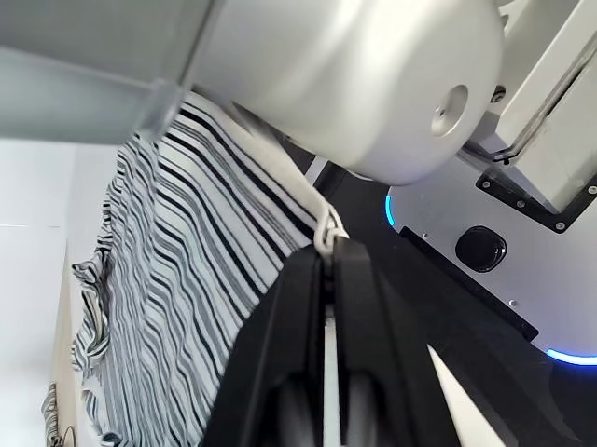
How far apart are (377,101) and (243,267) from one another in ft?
0.27

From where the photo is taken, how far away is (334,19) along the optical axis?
0.09 m

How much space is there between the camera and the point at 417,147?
0.404 ft

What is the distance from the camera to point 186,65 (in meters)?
0.08

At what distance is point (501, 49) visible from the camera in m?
0.12

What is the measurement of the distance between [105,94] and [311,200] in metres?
0.07

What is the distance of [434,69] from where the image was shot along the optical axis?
0.10 m

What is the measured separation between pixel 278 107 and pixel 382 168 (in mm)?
50

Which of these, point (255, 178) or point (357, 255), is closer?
point (357, 255)

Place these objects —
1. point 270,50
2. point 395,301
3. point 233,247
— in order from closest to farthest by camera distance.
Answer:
point 395,301 < point 270,50 < point 233,247

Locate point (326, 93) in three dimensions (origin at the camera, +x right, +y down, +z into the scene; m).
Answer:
(0.007, -0.053, 0.103)

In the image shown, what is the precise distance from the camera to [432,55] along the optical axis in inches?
3.94

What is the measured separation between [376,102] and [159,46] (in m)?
0.07

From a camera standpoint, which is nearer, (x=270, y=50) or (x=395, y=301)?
(x=395, y=301)

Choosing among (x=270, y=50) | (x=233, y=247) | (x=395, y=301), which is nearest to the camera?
(x=395, y=301)

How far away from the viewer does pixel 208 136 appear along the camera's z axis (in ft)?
0.44

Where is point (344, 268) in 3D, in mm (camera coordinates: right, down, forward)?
(9, 8, 72)

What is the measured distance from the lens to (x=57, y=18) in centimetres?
6.0

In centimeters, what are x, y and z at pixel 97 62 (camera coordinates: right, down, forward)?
(-5.3, -4.4, 7.0)

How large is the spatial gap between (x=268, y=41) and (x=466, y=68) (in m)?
0.08

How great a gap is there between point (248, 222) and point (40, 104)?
0.07 metres

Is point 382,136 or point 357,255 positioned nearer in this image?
point 357,255

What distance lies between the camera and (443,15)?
9.4cm
